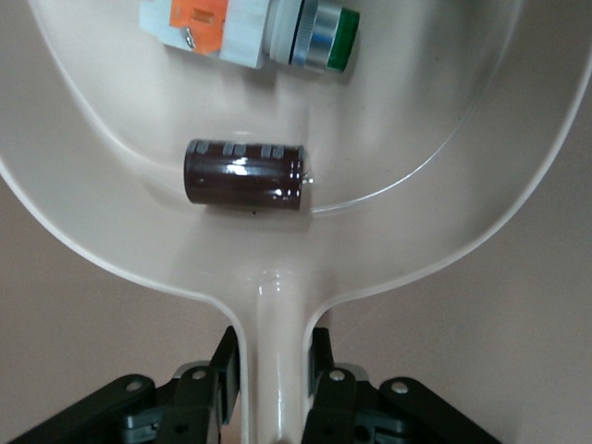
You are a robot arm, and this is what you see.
Tell me how far into the scene the surface at (534, 423) sits, measured from the camera. I need it in millimetres. Just the number. Answer: 249
Measure the straight-line distance from the surface at (299, 258) to the surface at (119, 149). I need it in millimetres. Just the number. Answer: 101
What's the as-the-crow-flies distance from the surface at (474, 429) to the surface at (534, 423) (millimetres)? Just the number. Answer: 215
From the viewpoint of this shot, is the surface at (176, 249) under 74 millimetres away? Answer: nope
Looking at this photo, what's the depth of the surface at (88, 139) (millimetres)? Just the number. Answer: 161
What's the camera's distance to the surface at (230, 354) (millimetres)? Just the number. Answer: 135
